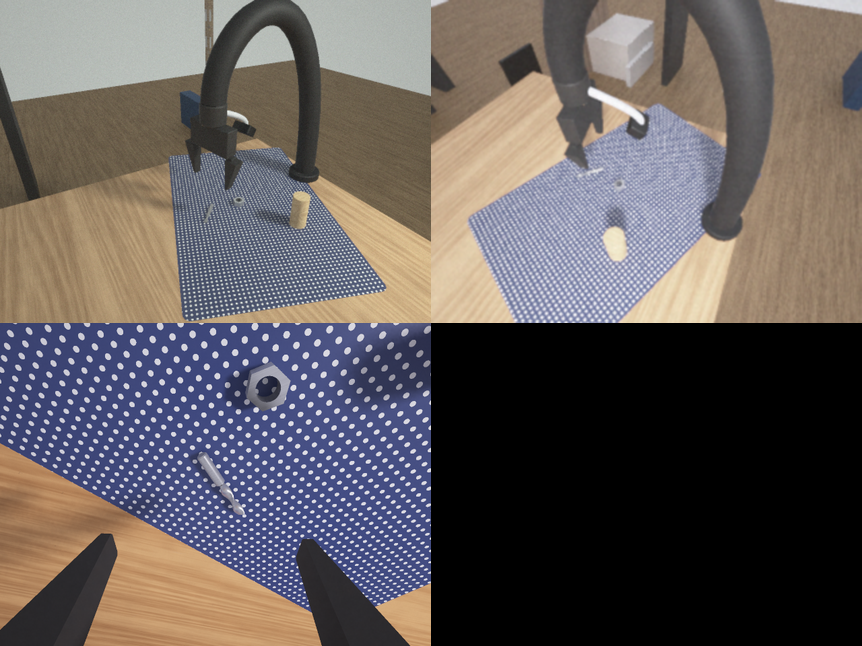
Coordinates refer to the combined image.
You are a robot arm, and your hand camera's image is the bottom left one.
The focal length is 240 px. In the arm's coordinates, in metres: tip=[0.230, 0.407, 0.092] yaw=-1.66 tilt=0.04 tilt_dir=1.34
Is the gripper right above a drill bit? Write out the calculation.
Drill bit: at (220, 481)
Going straight down, the gripper lands at: (213, 467)
Error right in the picture ≈ 0.005 m
Error up in the picture ≈ -0.013 m
Picture right, in the arm's axes = (cos(yaw), sin(yaw)) = (cos(-1.66), sin(-1.66)) = (-0.089, -0.996)
Picture up, in the arm's axes = (-sin(yaw), cos(yaw)) = (0.996, -0.089)
Move = error right · picture right + error up · picture up = 0.005 · (-0.089, -0.996) + (-0.013) · (0.996, -0.089) = (-0.013, -0.004) m
Target = tip + move = (0.230, 0.407) + (-0.013, -0.004) = (0.217, 0.403) m
Distance to move = √((-0.013)² + (-0.004)²) = 0.014 m
Lined up (within 0.02 m)? 0.014 < 0.02, so yes
